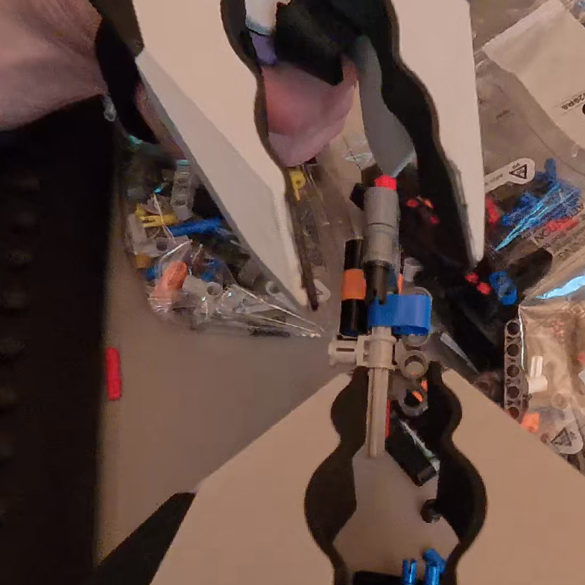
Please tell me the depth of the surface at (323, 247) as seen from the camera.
approx. 0.296 meters
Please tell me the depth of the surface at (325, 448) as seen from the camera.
approx. 0.100 meters
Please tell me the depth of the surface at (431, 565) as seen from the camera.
approx. 0.180 meters
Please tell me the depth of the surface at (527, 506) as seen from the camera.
approx. 0.081 meters
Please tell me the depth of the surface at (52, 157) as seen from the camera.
approx. 0.317 meters
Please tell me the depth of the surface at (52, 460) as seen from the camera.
approx. 0.216 meters
